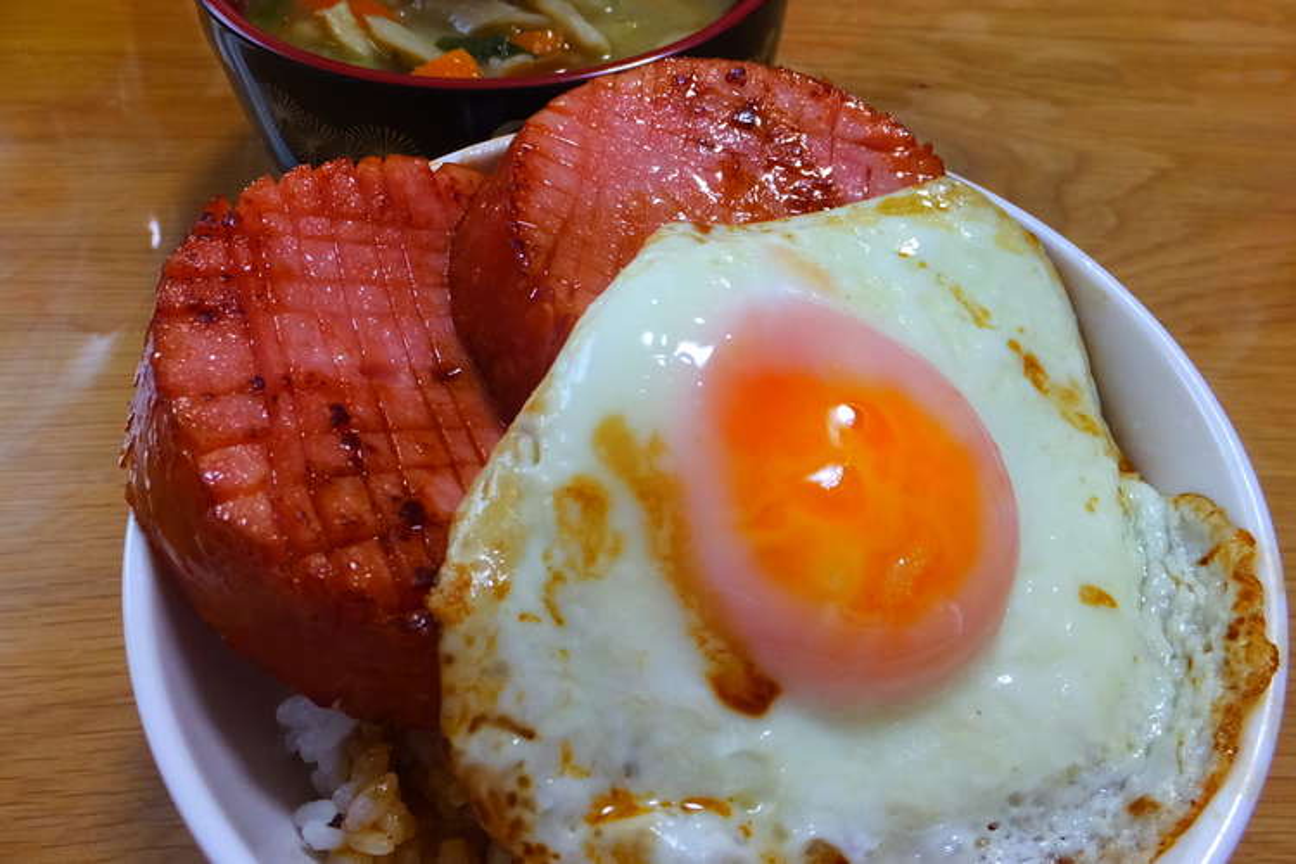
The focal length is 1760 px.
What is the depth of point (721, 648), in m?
0.19
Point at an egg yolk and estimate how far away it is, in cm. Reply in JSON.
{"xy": [845, 507], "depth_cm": 18.7}
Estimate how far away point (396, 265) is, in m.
0.22
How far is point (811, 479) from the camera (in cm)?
18.7
